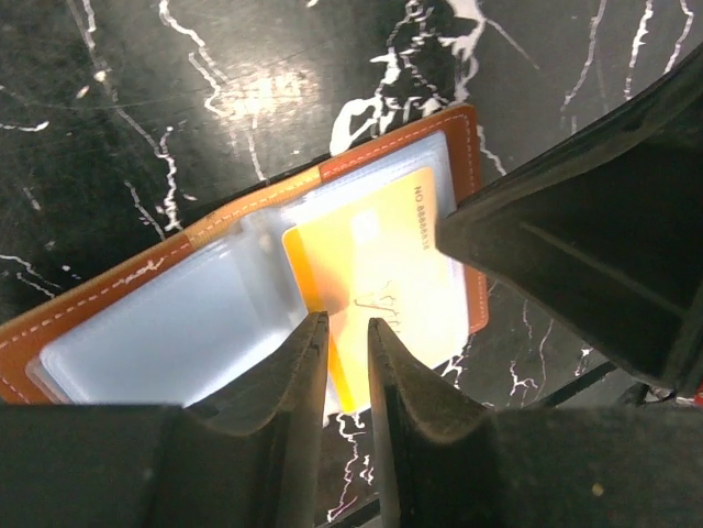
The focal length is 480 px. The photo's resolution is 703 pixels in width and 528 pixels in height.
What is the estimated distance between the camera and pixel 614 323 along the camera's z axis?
123mm

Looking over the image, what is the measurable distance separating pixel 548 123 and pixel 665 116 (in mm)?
97

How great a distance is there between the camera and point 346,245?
0.152m

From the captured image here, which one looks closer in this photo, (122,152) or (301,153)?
(122,152)

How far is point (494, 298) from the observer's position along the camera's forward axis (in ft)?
0.727

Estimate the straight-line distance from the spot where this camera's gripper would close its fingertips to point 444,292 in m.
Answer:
0.051

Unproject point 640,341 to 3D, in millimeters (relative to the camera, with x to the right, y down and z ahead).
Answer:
(72, 19, 117)

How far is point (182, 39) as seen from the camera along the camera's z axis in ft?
0.367

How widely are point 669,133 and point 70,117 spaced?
0.129 m

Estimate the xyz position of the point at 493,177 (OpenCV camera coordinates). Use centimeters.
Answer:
(5.4, -3.3, 18.2)

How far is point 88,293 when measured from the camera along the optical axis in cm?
12.8

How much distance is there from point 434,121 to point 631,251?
7.3 cm

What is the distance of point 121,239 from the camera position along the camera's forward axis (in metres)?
0.128

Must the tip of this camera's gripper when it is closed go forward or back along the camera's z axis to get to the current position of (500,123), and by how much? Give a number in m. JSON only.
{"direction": "forward", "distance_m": 0.021}

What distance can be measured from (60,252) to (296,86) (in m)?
0.076

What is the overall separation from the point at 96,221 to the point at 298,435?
0.078m

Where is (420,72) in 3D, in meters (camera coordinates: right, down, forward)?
(0.021, -0.058, 0.145)

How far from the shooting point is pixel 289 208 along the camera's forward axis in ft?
0.460

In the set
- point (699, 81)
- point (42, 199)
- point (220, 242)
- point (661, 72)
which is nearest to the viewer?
point (699, 81)

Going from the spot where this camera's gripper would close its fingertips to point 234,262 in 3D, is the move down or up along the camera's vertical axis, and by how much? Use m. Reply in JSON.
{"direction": "up", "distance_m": 0.020}

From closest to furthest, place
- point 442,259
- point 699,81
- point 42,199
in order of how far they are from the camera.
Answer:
1. point 699,81
2. point 42,199
3. point 442,259

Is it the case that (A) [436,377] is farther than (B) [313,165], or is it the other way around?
(B) [313,165]

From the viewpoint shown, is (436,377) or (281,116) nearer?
(436,377)

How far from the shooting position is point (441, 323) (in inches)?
7.52

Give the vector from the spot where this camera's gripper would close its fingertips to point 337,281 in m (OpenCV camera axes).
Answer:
(-0.002, -0.014, 0.007)

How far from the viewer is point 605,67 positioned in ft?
0.592

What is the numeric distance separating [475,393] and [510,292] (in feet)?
0.217
